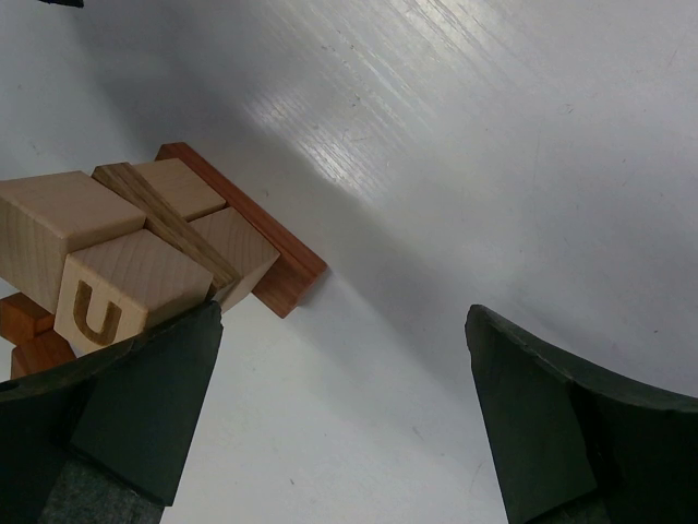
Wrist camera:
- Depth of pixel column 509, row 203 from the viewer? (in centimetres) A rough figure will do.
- 16 centimetres
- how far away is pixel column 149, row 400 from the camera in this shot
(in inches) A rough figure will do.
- 4 inches
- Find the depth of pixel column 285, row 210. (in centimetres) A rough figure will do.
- 19 centimetres
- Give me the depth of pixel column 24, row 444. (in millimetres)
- 63 millimetres
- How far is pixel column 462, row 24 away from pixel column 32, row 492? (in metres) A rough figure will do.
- 0.17 metres
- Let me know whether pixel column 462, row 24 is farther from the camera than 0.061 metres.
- yes
